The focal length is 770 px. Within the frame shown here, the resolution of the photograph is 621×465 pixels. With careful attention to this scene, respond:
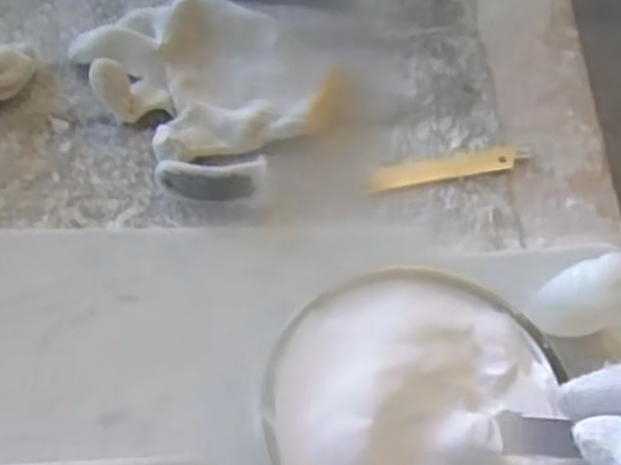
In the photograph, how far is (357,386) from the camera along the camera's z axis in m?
0.38

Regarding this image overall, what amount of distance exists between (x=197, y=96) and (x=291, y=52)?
0.234 feet

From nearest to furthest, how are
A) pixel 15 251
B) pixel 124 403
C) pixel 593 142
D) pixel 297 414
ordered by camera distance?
1. pixel 297 414
2. pixel 124 403
3. pixel 15 251
4. pixel 593 142

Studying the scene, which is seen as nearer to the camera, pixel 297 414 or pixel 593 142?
pixel 297 414

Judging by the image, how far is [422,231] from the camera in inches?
19.00

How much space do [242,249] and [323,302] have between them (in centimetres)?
8.0

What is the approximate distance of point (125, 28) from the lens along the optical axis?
529mm

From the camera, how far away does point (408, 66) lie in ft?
1.76

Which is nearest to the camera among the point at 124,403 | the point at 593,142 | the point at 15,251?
the point at 124,403

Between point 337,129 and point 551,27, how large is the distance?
18.3 cm

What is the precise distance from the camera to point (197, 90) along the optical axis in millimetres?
517

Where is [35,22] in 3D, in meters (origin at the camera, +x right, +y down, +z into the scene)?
(-0.202, -0.154, 0.552)

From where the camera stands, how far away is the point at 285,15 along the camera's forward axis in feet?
1.80

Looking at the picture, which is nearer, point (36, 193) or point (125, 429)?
point (125, 429)

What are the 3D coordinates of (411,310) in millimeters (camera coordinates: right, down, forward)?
(51, 40, 403)

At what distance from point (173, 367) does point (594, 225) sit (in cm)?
27.4

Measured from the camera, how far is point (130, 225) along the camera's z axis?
480mm

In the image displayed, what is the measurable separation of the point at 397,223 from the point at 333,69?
0.394 ft

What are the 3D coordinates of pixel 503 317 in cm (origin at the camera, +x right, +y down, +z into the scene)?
(9.8, 4.4, 40.8)

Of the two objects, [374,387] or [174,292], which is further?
[174,292]

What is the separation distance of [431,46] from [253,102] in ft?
0.44

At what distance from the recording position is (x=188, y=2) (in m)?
0.54

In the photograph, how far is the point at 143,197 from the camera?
489 mm
